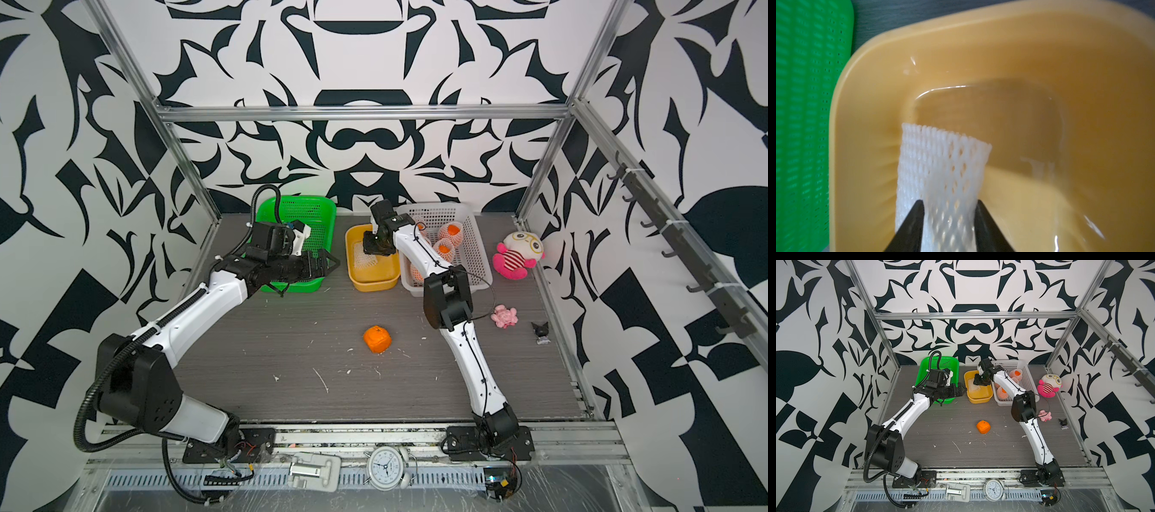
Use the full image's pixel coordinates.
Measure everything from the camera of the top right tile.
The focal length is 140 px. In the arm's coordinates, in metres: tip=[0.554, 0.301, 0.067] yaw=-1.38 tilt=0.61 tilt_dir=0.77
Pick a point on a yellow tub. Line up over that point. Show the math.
Yellow tub: at (976, 34)
Spot straight below the gripper: (952, 206)
Offset right in the image ≈ 0.021 m
Offset up in the image ≈ 0.089 m
Image right, in the arm's axes = (cos(yaw), sin(yaw)) = (cos(-1.38), sin(-1.38)) = (0.190, -0.982)
Image up, in the arm's axes = (-sin(yaw), cos(yaw)) = (0.982, 0.190)
Move = offset right * image right + offset up * image up = 0.021 * (0.190, -0.982) + 0.089 * (0.982, 0.190) = (0.091, -0.004) m
Goal = tip + move = (0.554, 0.301) + (0.091, -0.004) = (0.645, 0.297) m
Distance to move = sqrt(0.091^2 + (-0.004)^2) = 0.091 m
Lined up before moving (within 0.02 m)? 0.091 >= 0.02, so no
